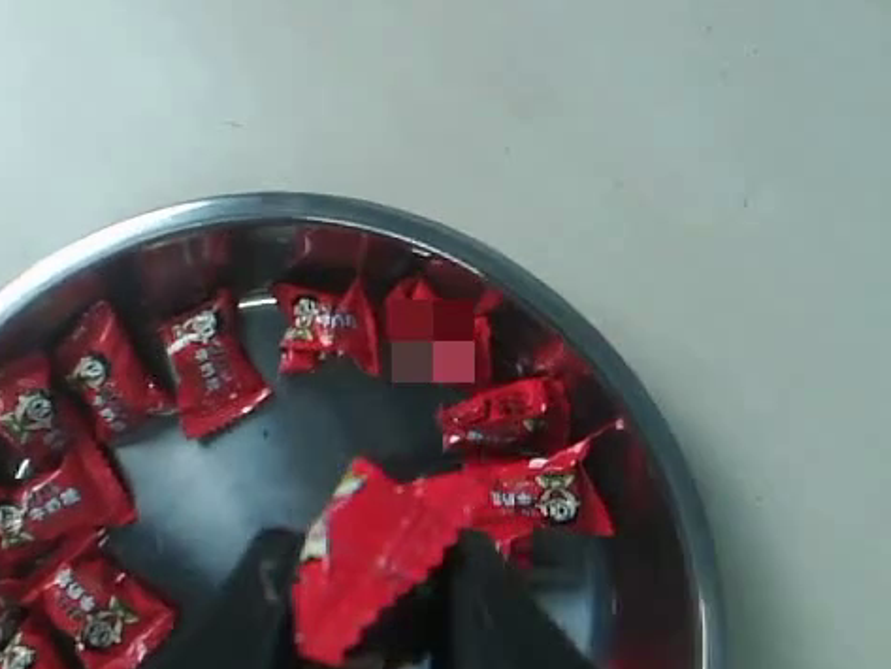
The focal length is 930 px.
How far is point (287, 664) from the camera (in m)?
0.09
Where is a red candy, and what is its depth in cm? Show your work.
Position in the image: (221, 387)
Opposite edges: (186, 313), (231, 421)
Size in the image = √((231 - 186)² + (421 - 313)²) = 117 px
True size ≈ 3.5 cm
Distance = focal length · true size / size in the image = 930 · 3.5 / 117 = 27.8 cm
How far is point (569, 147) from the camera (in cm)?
29.1
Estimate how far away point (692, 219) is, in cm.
28.5
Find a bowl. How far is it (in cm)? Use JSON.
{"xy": [639, 605], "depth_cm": 25.5}
